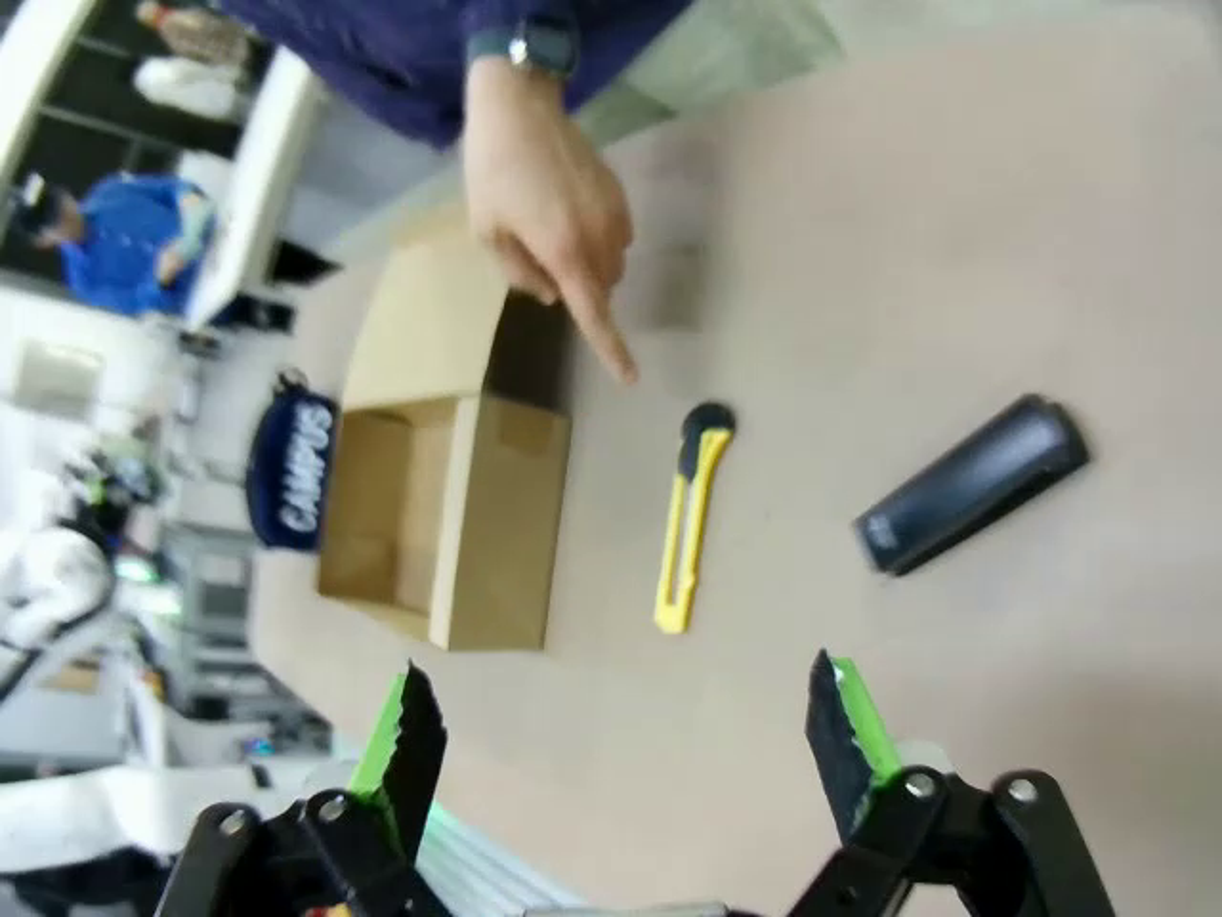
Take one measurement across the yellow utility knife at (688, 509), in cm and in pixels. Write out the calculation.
True span ≈ 14.5 cm
Endpoints: (660, 629), (714, 404)
Apparent span = sqrt((714 - 660)^2 + (629 - 404)^2) = 231 px
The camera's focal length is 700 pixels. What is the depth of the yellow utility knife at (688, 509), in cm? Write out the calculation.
Distance = focal length * true span / apparent span = 700 * 14.5 / 231 = 43.9 cm
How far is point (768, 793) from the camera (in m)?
0.37
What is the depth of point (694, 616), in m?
0.42
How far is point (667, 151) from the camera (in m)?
0.50
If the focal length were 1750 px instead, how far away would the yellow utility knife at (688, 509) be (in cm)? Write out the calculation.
Distance = focal length * true span / apparent span = 1750 * 14.5 / 231 = 109.8 cm
